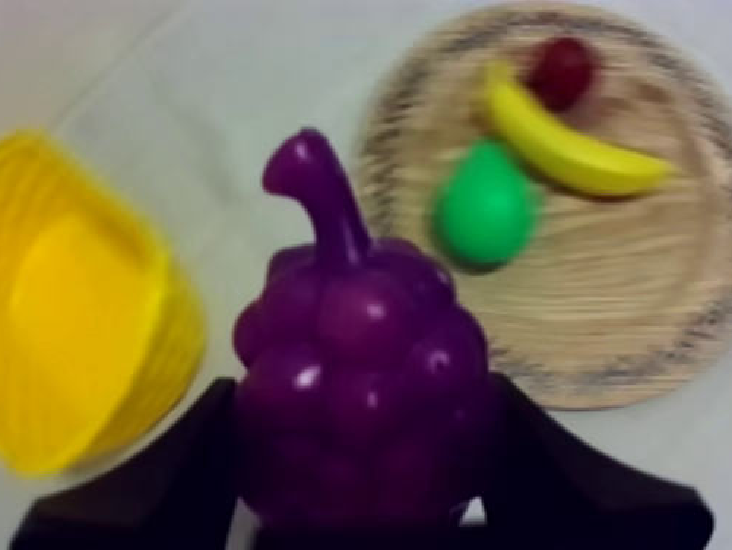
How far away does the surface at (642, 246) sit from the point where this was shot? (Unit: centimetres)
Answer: 39 centimetres
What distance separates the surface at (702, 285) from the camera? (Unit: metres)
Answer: 0.37 metres
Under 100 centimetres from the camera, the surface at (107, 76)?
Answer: yes
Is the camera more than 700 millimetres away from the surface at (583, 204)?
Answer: no
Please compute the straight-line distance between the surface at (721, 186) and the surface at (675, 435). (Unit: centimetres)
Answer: 20 centimetres
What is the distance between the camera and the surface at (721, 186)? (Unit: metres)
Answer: 0.38 metres
